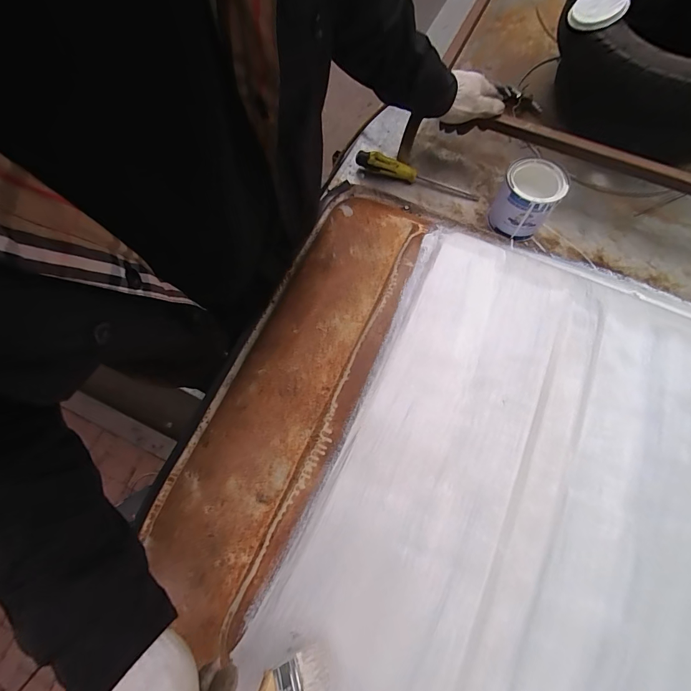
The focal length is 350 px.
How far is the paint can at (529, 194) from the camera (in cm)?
55.6
